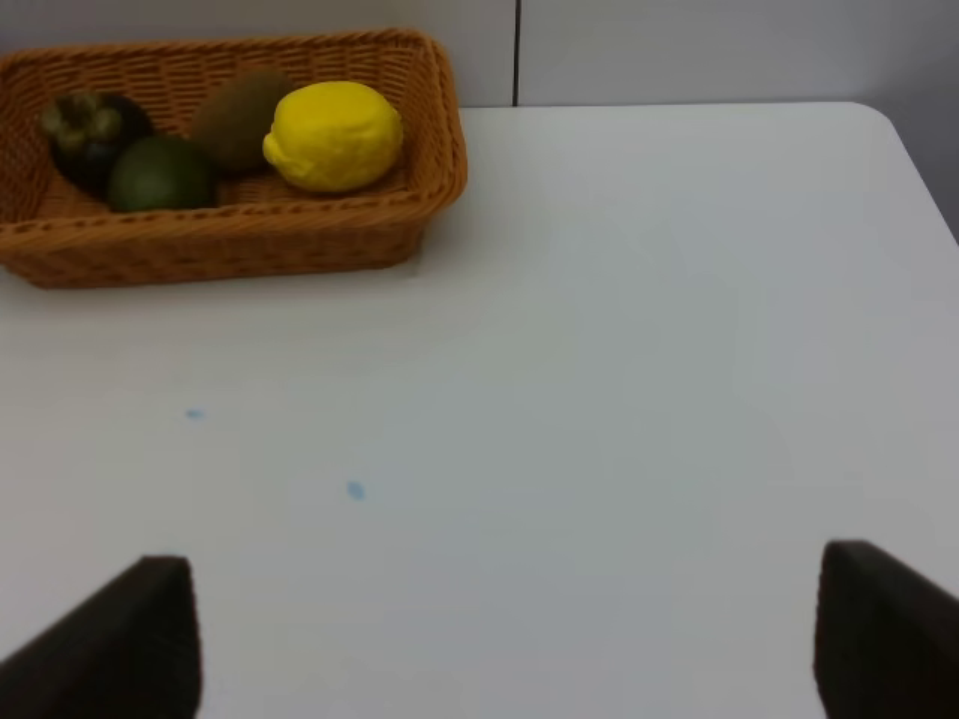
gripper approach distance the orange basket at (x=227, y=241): 39.3 centimeters
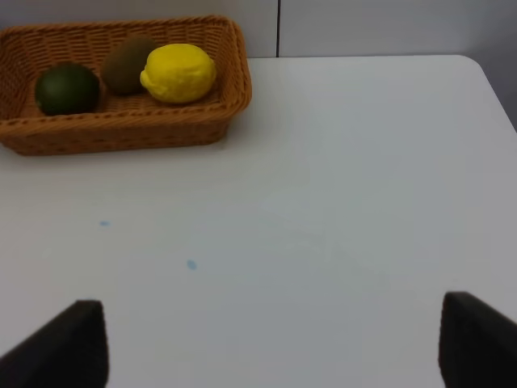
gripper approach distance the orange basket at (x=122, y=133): 39.7 centimeters
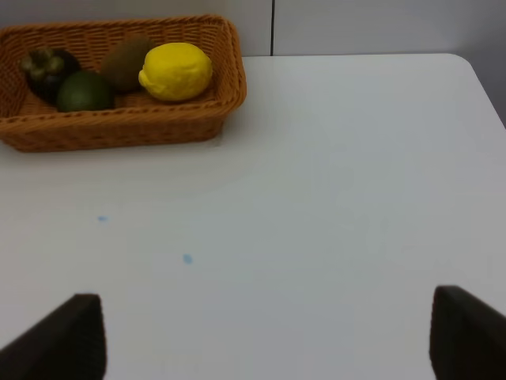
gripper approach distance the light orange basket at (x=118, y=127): 39.3 centimeters
